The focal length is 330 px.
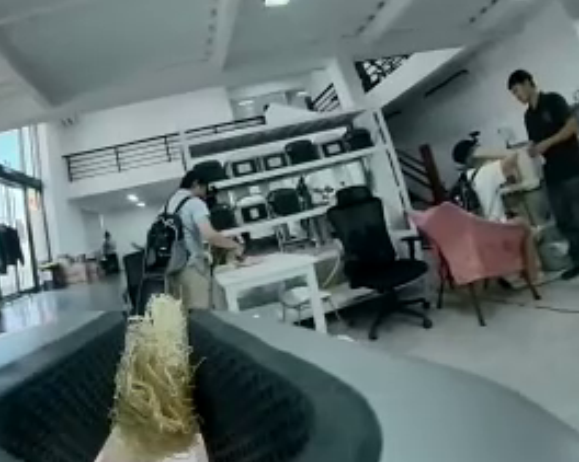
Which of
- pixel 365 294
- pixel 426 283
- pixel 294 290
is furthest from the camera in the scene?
pixel 426 283

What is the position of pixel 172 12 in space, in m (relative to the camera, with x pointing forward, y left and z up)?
(2.237, 0.867, 1.810)

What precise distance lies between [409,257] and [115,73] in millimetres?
3398

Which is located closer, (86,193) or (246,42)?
(246,42)

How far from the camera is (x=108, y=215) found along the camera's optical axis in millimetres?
4583

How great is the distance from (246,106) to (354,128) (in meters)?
2.444

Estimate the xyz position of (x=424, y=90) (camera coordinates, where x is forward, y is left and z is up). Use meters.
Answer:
(5.303, -2.304, 2.125)

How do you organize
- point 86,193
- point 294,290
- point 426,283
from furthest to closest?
point 86,193, point 426,283, point 294,290

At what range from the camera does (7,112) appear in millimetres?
2528

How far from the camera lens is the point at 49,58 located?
214.9 cm

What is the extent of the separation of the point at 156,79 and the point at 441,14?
3.582 metres

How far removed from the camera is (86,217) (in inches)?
173.44

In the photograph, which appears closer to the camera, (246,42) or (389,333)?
(389,333)

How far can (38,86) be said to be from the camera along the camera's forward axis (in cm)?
233.5

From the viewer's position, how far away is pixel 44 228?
401.9cm

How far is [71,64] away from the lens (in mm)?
2401

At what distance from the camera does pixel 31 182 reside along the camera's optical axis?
3.651 m

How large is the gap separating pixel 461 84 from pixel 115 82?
15.974 ft

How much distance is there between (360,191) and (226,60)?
6.577 feet

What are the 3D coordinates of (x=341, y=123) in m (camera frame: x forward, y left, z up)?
(3.588, -0.591, 1.117)

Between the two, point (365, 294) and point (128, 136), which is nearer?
point (365, 294)

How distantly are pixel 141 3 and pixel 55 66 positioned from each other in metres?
1.179

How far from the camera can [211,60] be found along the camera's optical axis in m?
3.254
